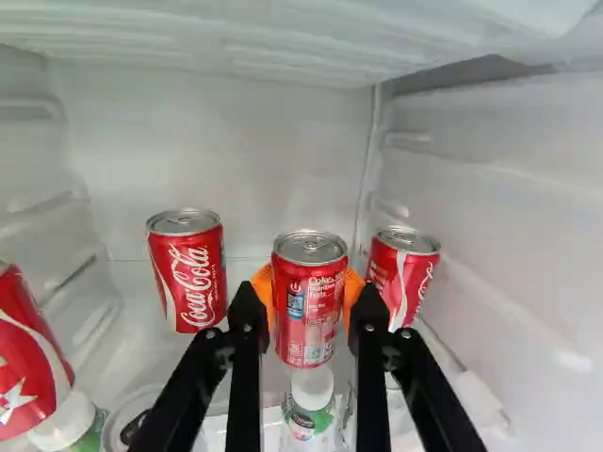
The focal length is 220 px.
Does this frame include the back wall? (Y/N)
Y.
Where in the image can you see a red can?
(308, 315)
